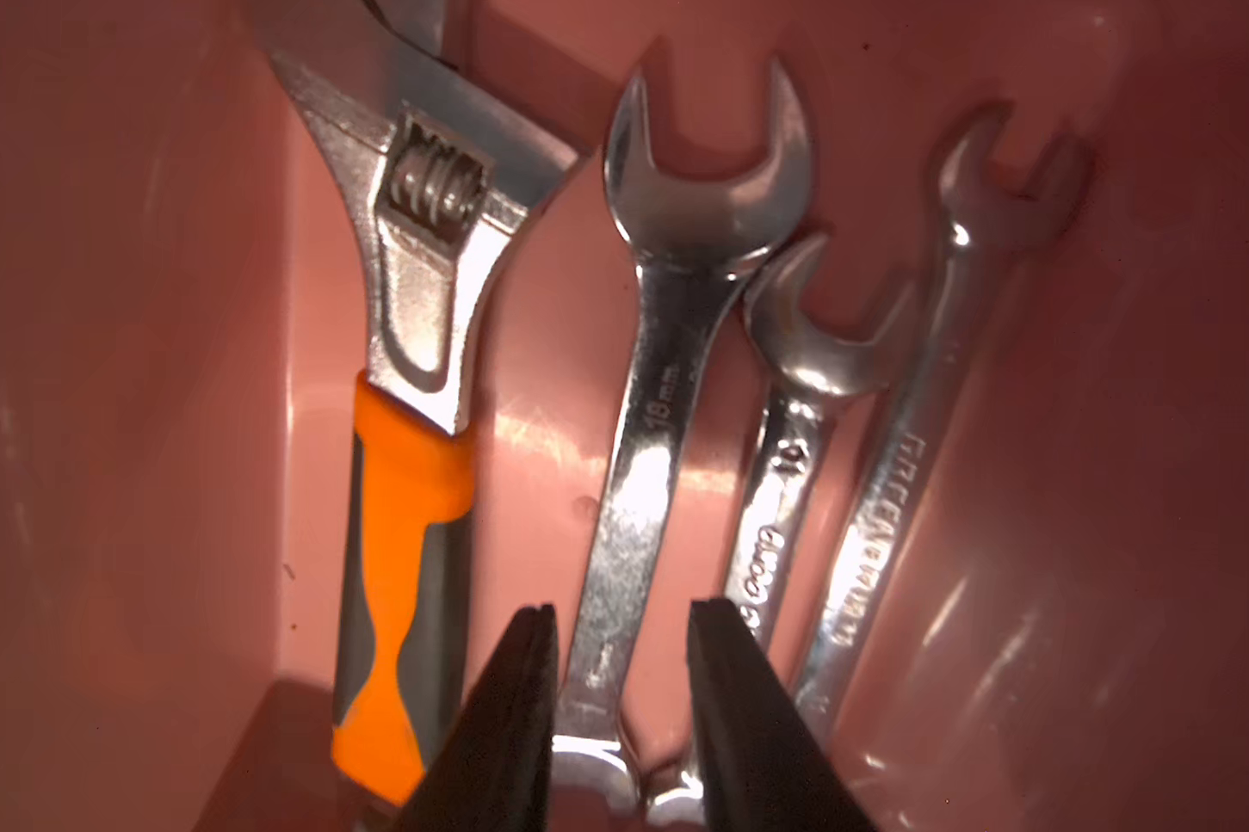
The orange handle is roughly 2.4 centimetres across.
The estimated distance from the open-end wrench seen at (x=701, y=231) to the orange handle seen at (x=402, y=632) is 9.2 centimetres.
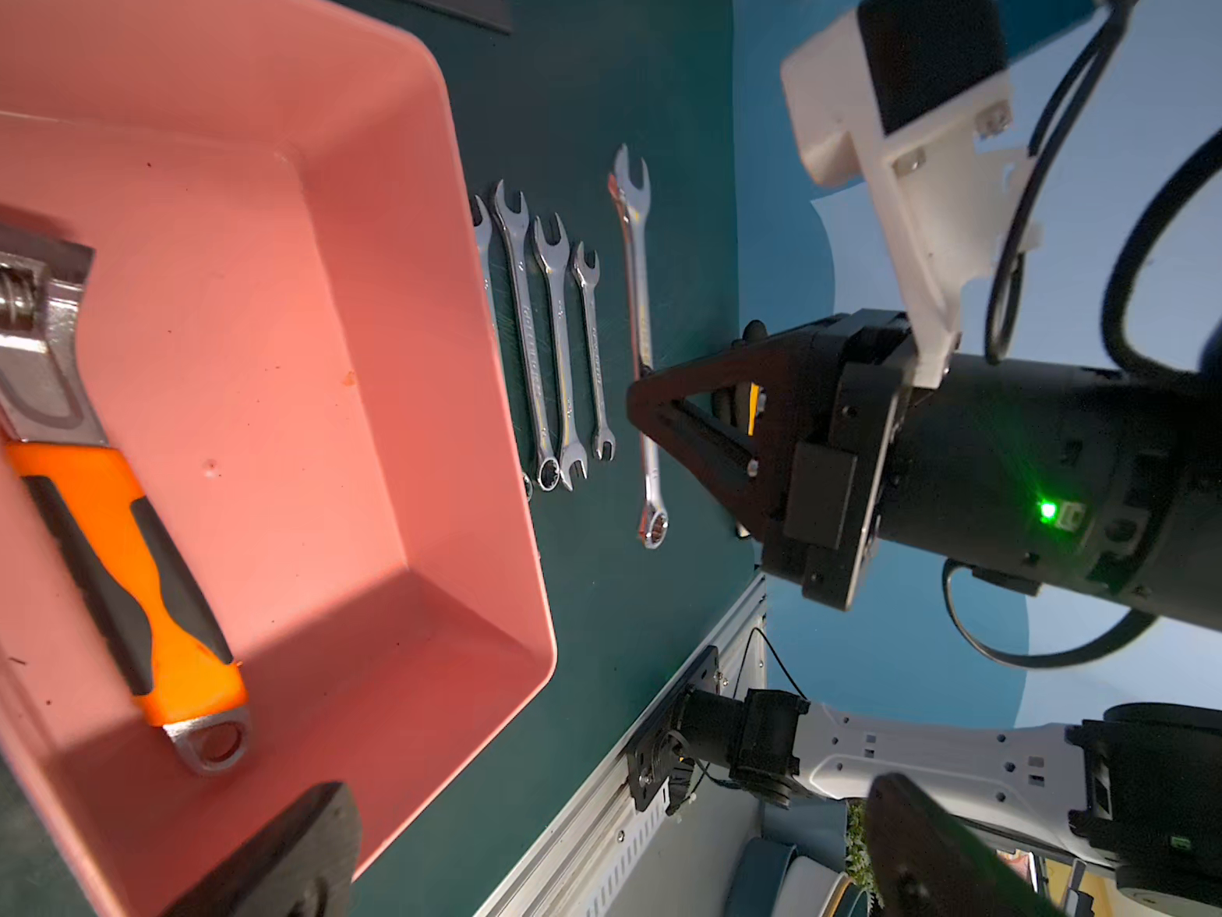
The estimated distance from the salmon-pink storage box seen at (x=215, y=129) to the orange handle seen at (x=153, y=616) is 15.7 centimetres.
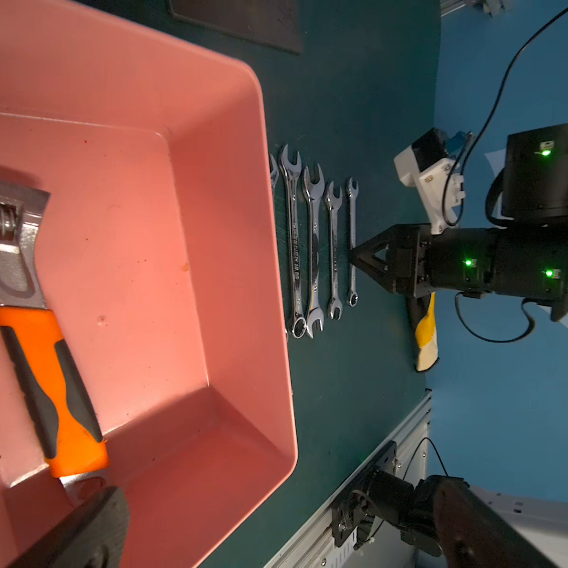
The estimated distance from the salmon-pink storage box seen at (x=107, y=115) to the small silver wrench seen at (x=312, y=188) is 20.2 centimetres.
